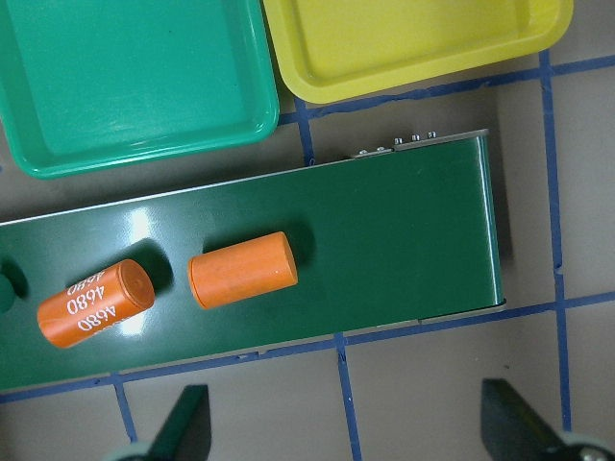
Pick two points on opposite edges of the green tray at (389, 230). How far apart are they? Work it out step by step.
Actual size: about 42.0 cm
Edges: (17, 299), (493, 218)
Size in the image = sqrt((493 - 17)^2 + (299 - 218)^2) = 483 px
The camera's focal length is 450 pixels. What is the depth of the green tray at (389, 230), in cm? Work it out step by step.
Depth = focal length * actual size / size in the image = 450 * 42.0 / 483 = 39.1 cm
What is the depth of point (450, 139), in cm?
36.6
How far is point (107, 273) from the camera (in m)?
0.365
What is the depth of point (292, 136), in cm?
43.5
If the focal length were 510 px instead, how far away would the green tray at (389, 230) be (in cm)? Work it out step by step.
Depth = focal length * actual size / size in the image = 510 * 42.0 / 483 = 44.3 cm
